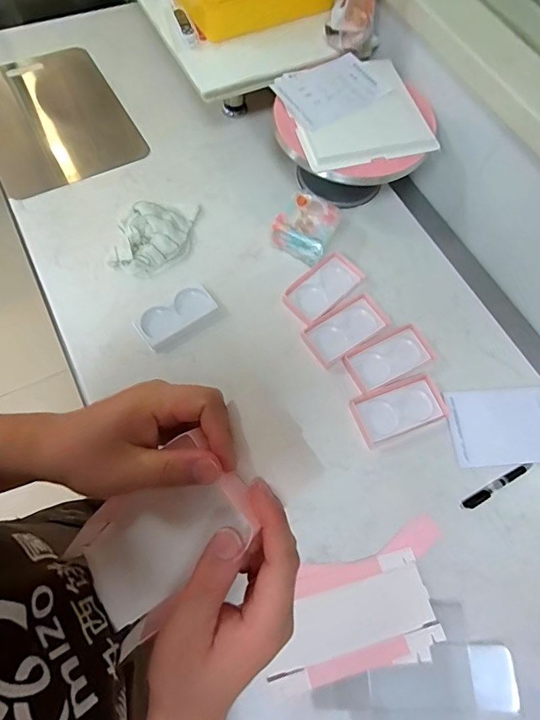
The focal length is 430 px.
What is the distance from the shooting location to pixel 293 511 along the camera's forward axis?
0.688 metres

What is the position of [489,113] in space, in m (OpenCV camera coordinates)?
(0.381, -0.428, 0.753)

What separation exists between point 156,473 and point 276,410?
0.504 metres

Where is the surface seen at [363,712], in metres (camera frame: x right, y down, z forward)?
(0.120, 0.456, 0.561)

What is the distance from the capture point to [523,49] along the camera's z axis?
762 millimetres

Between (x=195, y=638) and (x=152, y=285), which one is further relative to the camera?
(x=152, y=285)

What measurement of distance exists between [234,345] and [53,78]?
836 millimetres

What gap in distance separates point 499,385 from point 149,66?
1.184m

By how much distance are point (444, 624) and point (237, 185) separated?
0.882 metres

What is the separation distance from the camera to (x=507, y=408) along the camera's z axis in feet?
2.449

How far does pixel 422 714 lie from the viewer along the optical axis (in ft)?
1.880

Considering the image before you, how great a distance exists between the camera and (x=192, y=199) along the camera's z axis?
90.1cm

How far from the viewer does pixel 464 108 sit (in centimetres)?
78.4

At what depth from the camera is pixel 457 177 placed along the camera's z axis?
85.5cm

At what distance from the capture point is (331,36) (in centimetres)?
84.0

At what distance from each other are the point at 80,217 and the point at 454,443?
812mm

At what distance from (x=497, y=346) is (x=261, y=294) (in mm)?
453

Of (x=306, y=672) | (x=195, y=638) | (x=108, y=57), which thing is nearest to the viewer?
(x=195, y=638)

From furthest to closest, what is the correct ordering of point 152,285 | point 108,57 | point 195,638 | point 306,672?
1. point 108,57
2. point 152,285
3. point 306,672
4. point 195,638

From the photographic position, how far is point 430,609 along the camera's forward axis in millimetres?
619

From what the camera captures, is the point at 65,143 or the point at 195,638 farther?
the point at 65,143

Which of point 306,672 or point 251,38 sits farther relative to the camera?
point 251,38

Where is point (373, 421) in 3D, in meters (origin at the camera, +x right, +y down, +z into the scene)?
(0.173, 0.102, 0.722)
